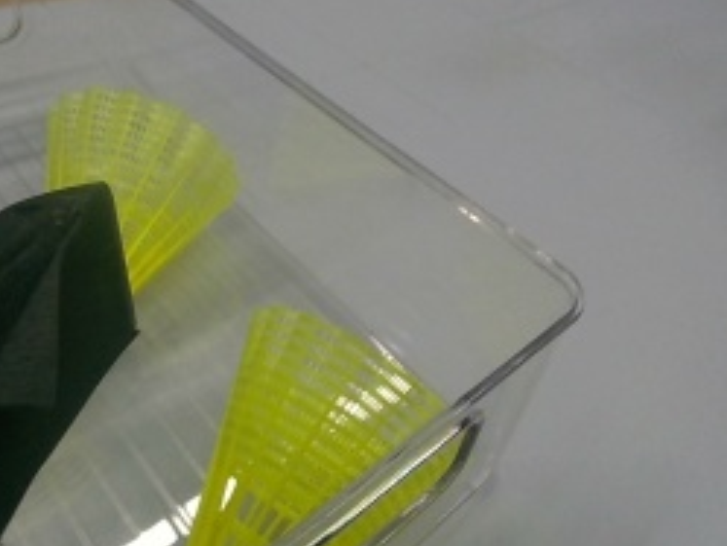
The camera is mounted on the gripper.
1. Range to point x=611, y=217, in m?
Around 0.289 m.
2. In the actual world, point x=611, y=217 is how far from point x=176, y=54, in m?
Best guess: 0.201 m.
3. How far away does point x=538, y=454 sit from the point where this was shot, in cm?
Estimated at 19.7 cm.
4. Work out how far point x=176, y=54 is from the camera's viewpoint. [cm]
The depth is 24.2 cm.
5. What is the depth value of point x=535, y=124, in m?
0.342 m, roughly.
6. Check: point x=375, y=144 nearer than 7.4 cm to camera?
nope
